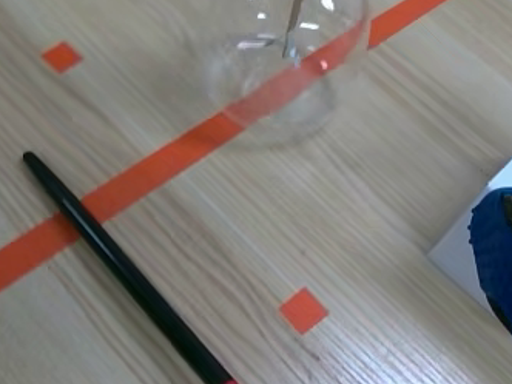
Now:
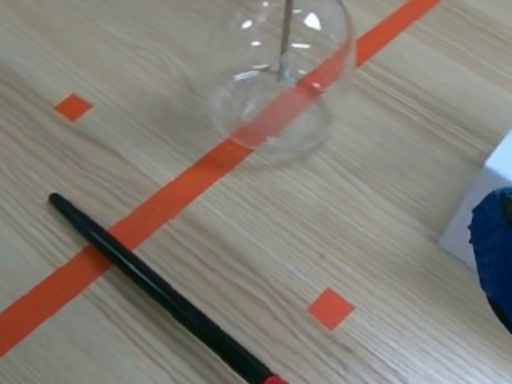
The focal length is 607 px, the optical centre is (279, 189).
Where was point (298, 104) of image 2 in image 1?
[301, 83]
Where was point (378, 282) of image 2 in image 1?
[358, 289]
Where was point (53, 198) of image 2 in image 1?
[27, 156]
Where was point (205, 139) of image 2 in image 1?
[198, 110]
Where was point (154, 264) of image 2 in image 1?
[126, 241]
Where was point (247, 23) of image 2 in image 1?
out of view
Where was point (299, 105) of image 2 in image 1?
[302, 85]
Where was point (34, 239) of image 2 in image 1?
[3, 199]
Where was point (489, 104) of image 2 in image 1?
[505, 106]
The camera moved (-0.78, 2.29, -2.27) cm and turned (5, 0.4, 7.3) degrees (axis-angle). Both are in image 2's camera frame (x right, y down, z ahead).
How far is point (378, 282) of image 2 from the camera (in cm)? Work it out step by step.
In image 1: (358, 289)
Lens distortion: small
With the camera's turn undone = (358, 289) rotated by (-5, -0.4, -7.3) degrees = (371, 333)
Parallax in y = 333 - 282 = 51 px
Pixels from centre = 333 - 189 = 144 px
Depth = (focal length × move down - pixels from centre × move ahead) / parallax = (607 × 2.29 - 144 × (-2.27)) / 51 = (1390.03 - (-326.88)) / 51 = 1716.91 / 51 = 33.7 cm
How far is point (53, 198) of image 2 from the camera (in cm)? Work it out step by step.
In image 1: (27, 156)
Lens distortion: small
With the camera's turn undone = (27, 156) rotated by (-5, -0.4, -7.3) degrees = (23, 242)
Parallax in y = 242 - 198 = 44 px
Pixels from centre = 242 - 189 = 53 px
Depth = (focal length × move down - pixels from centre × move ahead) / parallax = (607 × 2.29 - 53 × (-2.27)) / 44 = (1390.03 - (-120.31)) / 44 = 1510.34 / 44 = 34.3 cm
